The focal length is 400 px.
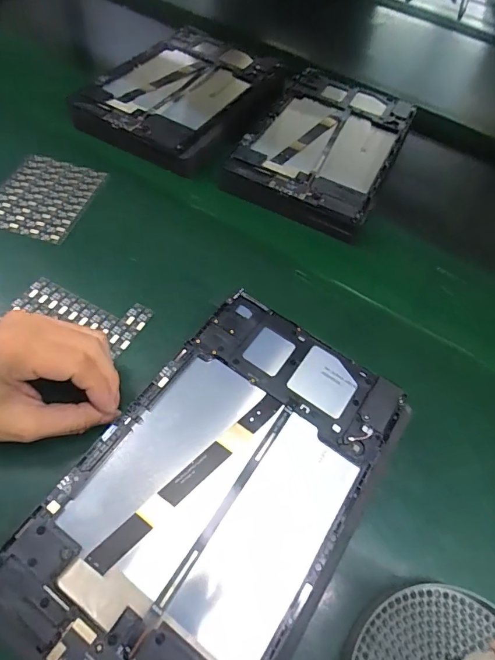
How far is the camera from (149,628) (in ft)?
0.68

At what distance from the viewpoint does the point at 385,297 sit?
1.175 feet

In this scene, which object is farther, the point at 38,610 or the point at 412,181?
the point at 412,181

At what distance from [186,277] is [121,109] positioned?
220mm

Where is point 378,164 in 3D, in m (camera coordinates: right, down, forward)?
(0.138, -0.174, 0.426)

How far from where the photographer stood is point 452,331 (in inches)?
13.55

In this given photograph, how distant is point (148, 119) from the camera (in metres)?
0.42

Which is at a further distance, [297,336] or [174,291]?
[174,291]

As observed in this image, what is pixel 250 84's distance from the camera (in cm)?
49.3

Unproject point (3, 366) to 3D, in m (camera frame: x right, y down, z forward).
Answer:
(-0.132, 0.020, 0.218)

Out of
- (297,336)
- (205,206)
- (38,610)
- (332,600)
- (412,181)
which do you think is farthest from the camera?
(412,181)

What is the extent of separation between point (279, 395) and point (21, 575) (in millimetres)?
176

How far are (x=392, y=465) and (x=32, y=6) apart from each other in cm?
85.7

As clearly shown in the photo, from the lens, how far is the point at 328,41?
91.3 centimetres

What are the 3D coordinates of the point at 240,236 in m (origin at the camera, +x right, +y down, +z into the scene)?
(-0.006, -0.090, 0.389)

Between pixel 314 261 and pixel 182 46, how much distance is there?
366 millimetres

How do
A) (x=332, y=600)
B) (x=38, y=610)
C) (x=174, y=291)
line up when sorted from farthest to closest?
(x=174, y=291), (x=332, y=600), (x=38, y=610)

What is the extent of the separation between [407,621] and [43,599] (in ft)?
0.66

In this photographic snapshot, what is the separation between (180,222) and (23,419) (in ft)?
0.73

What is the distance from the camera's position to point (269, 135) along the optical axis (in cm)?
43.9

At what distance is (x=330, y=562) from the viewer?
232 millimetres

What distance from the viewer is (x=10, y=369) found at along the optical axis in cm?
22.0

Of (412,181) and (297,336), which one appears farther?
(412,181)
